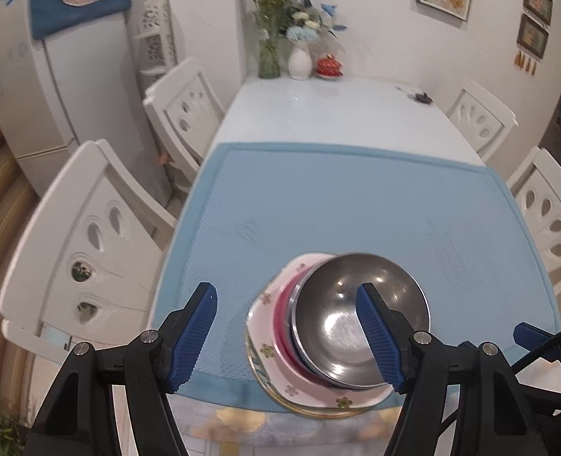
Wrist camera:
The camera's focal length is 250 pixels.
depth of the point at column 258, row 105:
69.9 cm.
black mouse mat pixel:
Not in view.
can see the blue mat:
1.
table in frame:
1.
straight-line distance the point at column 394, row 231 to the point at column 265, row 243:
21.4 cm.
